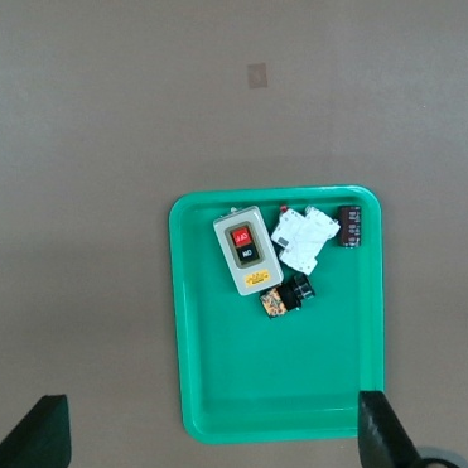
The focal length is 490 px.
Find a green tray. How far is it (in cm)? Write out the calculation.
Location: (261, 379)
Edges: (273, 188), (286, 439)
Apparent size = √((286 - 273)² + (439 - 188)²) = 251 px
Actual size ≈ 32.8 cm
Distance = focal length × actual size / apparent size = 490 × 32.8 / 251 = 64.0 cm
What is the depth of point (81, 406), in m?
0.662
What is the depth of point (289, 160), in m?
0.622
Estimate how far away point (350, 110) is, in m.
0.614
